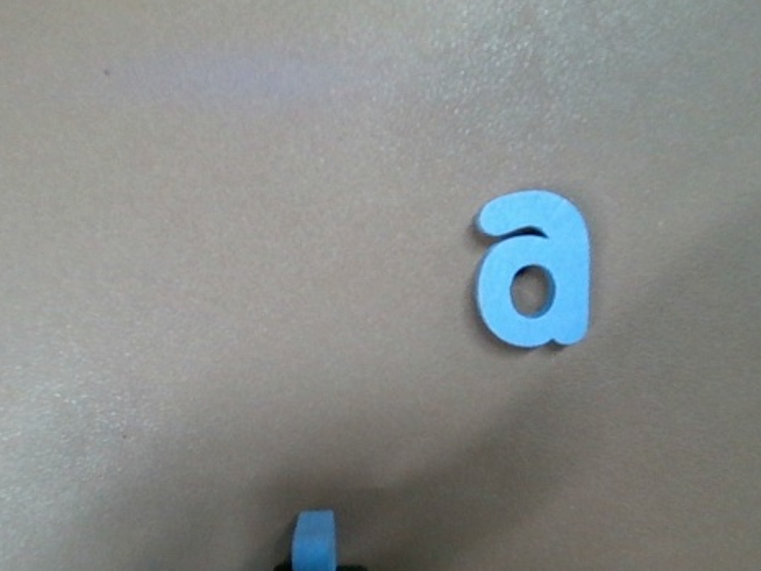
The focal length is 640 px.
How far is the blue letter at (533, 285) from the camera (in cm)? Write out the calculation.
True span ≈ 3.3 cm
Opposite edges: (533, 191), (533, 347)
Apparent span = 347 - 191 = 156 px
Depth = focal length * true span / apparent span = 640 * 3.3 / 156 = 13.5 cm
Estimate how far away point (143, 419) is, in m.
0.153
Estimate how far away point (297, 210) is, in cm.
14.4
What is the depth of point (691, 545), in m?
0.152
